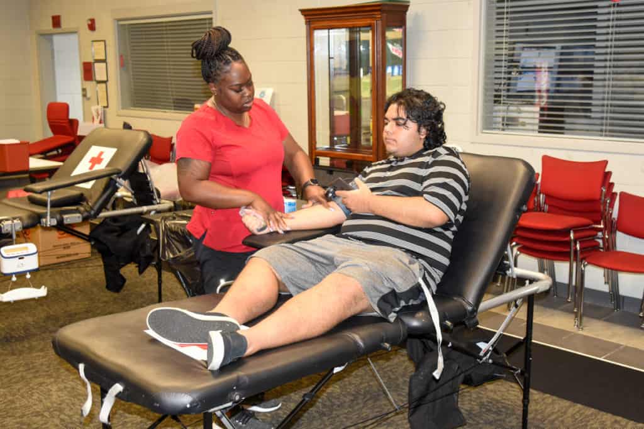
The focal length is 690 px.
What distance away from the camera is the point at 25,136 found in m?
9.07

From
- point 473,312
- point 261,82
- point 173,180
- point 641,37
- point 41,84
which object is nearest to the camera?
point 473,312

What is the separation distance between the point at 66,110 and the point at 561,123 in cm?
515

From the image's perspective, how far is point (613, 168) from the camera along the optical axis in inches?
151

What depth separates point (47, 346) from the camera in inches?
133

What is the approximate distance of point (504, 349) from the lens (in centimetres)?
327

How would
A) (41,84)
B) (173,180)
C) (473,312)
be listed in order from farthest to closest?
(41,84)
(173,180)
(473,312)

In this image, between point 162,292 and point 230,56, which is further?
point 162,292

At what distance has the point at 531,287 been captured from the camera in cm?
230

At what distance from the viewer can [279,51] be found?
5664mm

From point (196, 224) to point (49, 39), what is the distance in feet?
24.9

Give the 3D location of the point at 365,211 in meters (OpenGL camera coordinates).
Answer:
(0.14, 0.01, -2.31)

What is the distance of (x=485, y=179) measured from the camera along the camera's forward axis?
234 cm

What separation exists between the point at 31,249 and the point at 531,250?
8.39ft

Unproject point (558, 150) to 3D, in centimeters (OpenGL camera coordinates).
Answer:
(138, 37, -405)

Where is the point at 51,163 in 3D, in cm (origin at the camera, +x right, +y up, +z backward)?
(-220, 41, -567)

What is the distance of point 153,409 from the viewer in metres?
1.53

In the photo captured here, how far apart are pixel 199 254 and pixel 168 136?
4541 millimetres

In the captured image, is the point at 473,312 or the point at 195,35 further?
the point at 195,35

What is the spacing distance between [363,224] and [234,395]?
0.90 m

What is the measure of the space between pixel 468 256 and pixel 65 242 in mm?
3457

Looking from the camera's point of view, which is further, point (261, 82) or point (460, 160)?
point (261, 82)

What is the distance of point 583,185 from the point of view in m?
3.69
